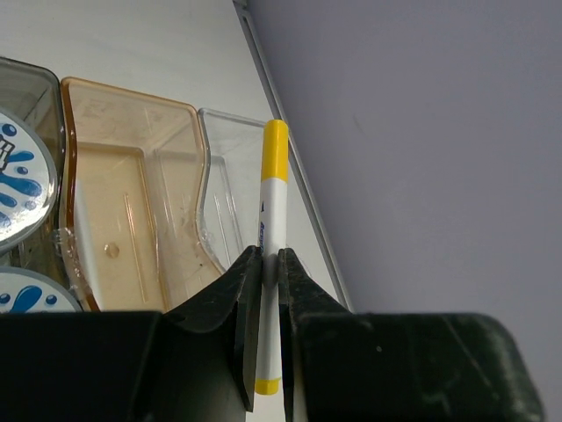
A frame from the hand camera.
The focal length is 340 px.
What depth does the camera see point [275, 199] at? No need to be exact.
15 cm.
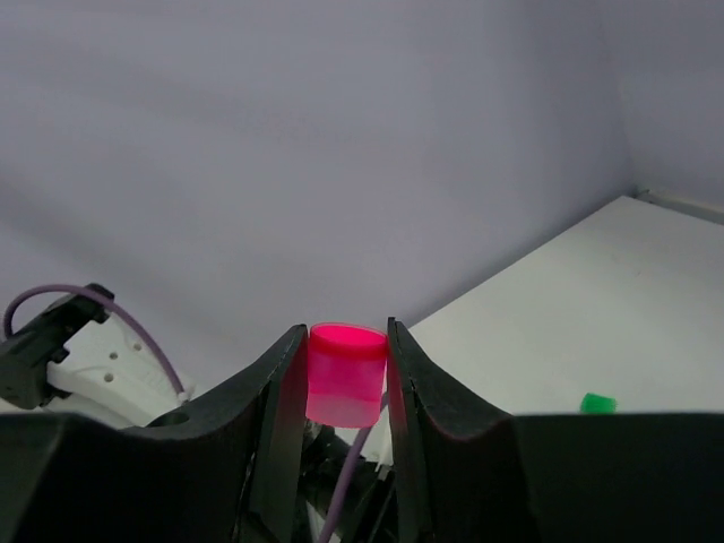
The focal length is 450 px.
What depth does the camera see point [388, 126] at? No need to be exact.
67 cm.
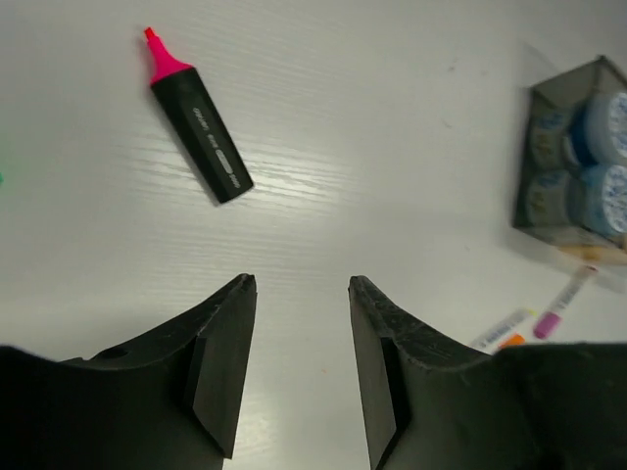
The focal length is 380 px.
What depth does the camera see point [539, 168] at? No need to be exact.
36 cm.
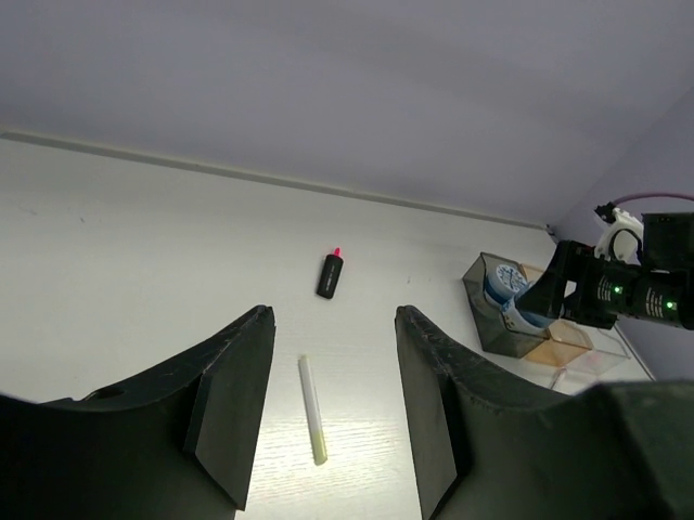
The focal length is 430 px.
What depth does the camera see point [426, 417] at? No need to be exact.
9 cm.
